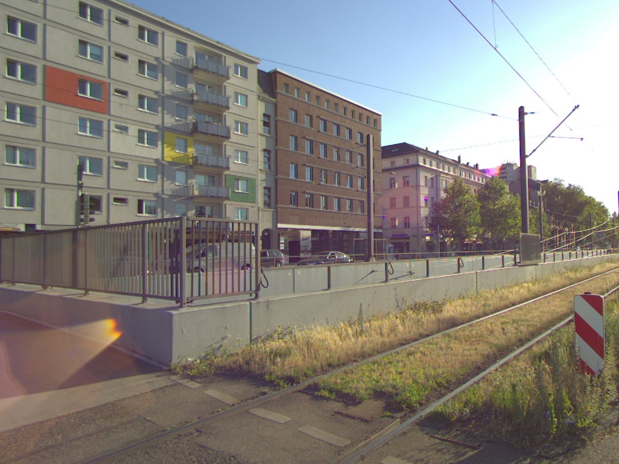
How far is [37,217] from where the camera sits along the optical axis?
1224 inches

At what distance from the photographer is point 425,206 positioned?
241 feet

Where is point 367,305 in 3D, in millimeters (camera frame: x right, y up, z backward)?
(1192, -1441, -8714)

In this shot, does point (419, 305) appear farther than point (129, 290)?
Yes

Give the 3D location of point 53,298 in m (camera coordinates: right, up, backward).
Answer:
(-4.61, -1.15, -8.11)

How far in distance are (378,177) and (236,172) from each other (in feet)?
84.3

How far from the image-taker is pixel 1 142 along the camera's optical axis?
97.7ft

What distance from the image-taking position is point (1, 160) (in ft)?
97.6

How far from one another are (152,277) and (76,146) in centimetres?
3143

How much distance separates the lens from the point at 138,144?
36.4 meters

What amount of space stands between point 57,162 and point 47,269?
27.1 metres

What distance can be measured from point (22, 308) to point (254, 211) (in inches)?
1425

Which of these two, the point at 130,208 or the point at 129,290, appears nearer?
the point at 129,290

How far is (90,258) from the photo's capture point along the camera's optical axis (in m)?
7.58

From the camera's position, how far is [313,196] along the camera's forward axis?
51.9 meters

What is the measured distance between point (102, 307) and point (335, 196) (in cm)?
4975

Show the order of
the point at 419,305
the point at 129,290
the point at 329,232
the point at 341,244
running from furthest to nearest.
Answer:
the point at 341,244 → the point at 329,232 → the point at 419,305 → the point at 129,290

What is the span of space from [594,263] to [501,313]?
72.4 ft

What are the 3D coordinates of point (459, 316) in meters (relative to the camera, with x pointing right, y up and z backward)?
(3.19, -1.72, -8.91)

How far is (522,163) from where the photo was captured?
17724mm

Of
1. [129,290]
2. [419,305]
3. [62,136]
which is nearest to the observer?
[129,290]

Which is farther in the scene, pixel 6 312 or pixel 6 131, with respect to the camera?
pixel 6 131

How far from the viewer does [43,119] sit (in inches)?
1242
